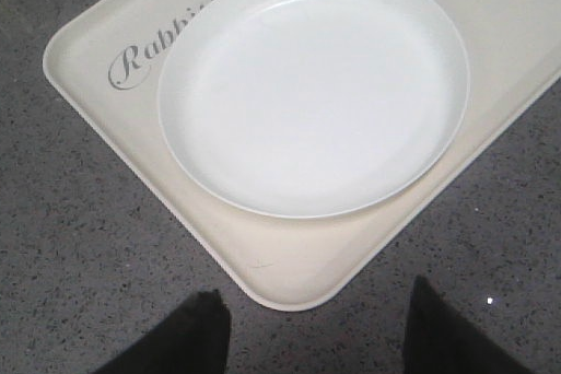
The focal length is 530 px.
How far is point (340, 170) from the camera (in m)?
0.310
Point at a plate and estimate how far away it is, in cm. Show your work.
Location: (314, 90)
Edge pixels: (158, 94), (468, 94)
Apparent span = 468 - 158 = 310 px
True span ≈ 18.5 cm
Depth = focal length · true span / apparent span = 530 · 18.5 / 310 = 31.6 cm
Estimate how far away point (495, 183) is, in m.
0.299
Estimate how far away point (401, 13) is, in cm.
34.8
